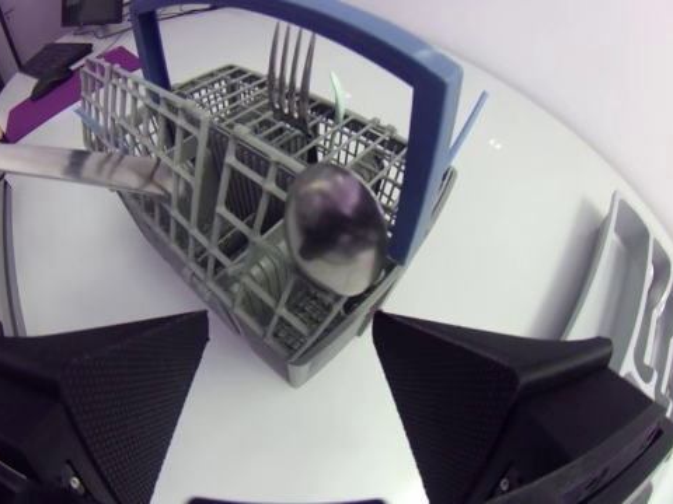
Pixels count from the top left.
Of point (175, 18) and point (90, 349), which is a longer way from the camera?
point (175, 18)
Of point (389, 149) and point (100, 46), which is a longer way from the camera?
point (100, 46)
Of point (512, 311) and point (447, 363), which is a longer way from the camera?
point (512, 311)
